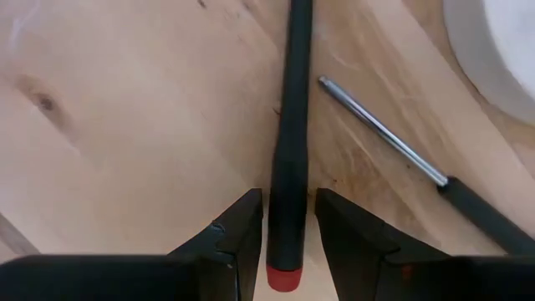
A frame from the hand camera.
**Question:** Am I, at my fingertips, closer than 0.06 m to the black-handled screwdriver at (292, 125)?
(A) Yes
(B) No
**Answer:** A

